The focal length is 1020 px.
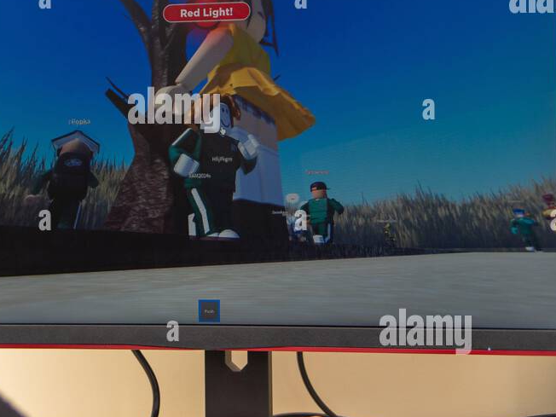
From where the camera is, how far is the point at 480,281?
3.48 feet

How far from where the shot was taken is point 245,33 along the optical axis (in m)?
1.09

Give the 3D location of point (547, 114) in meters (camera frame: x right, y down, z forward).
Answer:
(0.27, -0.09, 1.04)

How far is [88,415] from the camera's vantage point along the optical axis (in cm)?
132

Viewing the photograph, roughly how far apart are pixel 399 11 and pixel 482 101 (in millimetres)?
126

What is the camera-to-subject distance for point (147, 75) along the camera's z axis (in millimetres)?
1097

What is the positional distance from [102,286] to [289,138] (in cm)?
26

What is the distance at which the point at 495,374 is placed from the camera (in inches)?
50.2

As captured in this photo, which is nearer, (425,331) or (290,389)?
(425,331)

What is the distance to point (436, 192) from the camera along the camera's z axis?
1.07m

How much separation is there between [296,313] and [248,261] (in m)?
0.07

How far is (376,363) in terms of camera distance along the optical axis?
4.24ft

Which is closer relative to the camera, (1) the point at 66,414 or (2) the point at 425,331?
(2) the point at 425,331

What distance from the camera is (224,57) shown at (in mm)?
1095

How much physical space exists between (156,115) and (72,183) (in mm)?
120

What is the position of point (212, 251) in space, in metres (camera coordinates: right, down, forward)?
(-0.07, 0.05, 1.09)

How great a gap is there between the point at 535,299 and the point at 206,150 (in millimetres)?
369

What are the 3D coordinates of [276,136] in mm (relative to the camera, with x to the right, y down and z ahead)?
(-2, -77, 1092)

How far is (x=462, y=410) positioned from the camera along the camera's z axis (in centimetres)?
128
